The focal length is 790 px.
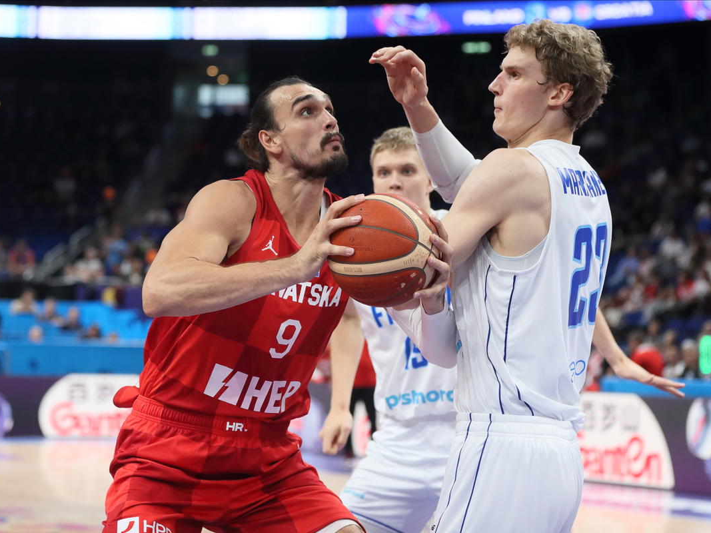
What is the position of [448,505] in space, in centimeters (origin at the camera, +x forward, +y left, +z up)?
(245, -29, -74)

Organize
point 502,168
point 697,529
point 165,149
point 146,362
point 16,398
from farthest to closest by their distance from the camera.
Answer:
point 165,149
point 16,398
point 697,529
point 146,362
point 502,168

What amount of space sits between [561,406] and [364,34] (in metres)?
18.2

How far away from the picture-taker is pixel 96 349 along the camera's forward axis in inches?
476

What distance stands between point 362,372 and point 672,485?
12.0 ft

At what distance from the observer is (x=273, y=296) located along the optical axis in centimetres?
300

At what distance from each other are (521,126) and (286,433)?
1520 mm

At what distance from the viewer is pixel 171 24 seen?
2034 centimetres

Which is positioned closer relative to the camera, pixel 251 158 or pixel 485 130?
pixel 251 158

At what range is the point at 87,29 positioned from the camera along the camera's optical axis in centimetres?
2037

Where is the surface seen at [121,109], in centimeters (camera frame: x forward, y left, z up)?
(2423, 712, 478)

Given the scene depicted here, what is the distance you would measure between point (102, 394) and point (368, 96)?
46.9ft

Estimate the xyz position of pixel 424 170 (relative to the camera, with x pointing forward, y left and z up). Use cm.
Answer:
(430, -37, 52)

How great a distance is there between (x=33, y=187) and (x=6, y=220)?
1275mm

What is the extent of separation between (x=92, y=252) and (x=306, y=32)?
779 centimetres

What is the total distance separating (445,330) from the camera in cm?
262

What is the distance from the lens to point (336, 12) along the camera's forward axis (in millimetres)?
19831

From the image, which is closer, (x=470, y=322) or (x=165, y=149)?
(x=470, y=322)

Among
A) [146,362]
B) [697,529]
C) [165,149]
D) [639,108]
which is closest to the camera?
[146,362]

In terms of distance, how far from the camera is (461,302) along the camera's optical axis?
2594mm

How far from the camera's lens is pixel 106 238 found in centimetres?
1787

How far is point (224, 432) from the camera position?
2.97 m

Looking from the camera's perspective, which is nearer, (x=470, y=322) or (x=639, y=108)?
(x=470, y=322)
